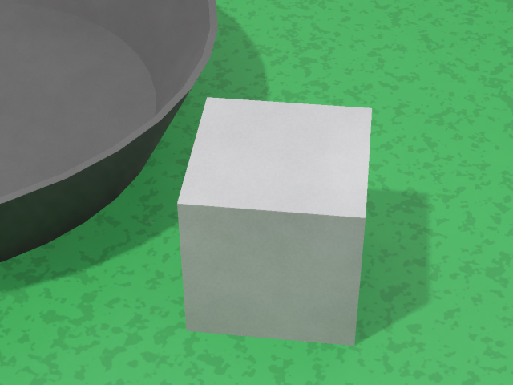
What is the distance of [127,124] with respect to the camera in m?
0.406

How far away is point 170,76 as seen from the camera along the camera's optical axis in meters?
0.411

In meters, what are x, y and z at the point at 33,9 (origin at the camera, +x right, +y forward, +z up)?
(-0.107, 0.478, 0.088)

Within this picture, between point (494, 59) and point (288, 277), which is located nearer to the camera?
point (288, 277)

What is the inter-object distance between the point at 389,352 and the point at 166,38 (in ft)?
0.591

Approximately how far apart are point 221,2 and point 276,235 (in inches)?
8.84

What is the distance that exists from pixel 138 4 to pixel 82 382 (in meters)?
0.201

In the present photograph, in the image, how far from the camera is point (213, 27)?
1.261 feet

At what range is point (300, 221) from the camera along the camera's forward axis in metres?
0.289

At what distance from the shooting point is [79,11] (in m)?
0.472

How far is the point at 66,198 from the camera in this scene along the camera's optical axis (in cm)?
33.0

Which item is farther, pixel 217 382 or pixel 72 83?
pixel 72 83

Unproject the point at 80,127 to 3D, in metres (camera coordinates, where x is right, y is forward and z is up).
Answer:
(-0.071, 0.405, 0.026)

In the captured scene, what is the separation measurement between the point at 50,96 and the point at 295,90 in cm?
10.4

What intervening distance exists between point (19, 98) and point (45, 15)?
6.9 centimetres

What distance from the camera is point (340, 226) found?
11.34 inches

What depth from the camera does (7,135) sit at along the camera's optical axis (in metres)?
0.401

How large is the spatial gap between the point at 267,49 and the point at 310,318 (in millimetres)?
178

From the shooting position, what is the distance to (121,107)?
1.362 feet

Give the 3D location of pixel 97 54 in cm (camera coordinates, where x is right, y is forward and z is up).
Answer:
(-7.1, 44.6, 6.1)

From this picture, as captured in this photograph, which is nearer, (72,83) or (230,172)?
(230,172)
